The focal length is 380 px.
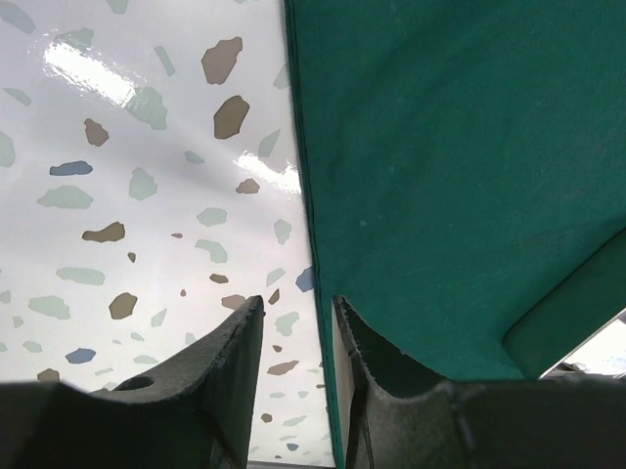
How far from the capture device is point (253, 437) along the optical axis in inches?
12.18

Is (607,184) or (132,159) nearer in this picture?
(132,159)

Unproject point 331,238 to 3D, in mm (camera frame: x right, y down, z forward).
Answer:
(6, 1, 212)

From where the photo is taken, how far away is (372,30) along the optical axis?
15.5 cm

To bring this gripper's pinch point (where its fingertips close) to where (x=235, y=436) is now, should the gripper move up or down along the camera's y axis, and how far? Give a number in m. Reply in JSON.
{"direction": "down", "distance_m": 0.023}

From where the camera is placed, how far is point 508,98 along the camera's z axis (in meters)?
0.187

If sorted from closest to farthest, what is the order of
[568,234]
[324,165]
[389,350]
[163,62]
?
[389,350] → [163,62] → [324,165] → [568,234]

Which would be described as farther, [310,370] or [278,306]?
[310,370]

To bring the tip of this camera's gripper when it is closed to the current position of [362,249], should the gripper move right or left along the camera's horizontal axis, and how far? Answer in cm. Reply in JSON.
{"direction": "right", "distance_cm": 3.3}

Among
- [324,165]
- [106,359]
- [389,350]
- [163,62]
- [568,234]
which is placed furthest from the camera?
[568,234]

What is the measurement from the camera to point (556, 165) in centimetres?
21.9

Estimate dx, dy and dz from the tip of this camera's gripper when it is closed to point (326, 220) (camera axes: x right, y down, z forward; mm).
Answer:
(12, -34, 55)

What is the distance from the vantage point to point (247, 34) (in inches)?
5.76

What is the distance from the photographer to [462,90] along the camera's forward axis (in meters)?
0.179

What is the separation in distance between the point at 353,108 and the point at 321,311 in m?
0.127

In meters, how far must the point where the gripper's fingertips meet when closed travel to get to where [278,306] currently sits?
0.087

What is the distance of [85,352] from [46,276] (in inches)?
2.28

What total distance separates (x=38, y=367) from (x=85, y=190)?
0.403 feet

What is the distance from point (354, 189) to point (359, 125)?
0.109 ft

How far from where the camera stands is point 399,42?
16.0 centimetres

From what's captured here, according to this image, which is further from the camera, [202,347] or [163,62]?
[163,62]

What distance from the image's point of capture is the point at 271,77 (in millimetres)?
157

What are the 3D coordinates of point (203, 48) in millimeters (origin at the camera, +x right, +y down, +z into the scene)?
(-44, -73, 145)

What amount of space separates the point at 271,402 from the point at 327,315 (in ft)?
0.312

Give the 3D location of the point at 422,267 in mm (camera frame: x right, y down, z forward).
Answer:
(65, 19, 241)

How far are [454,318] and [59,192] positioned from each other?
0.254 m

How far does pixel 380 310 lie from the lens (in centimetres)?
25.5
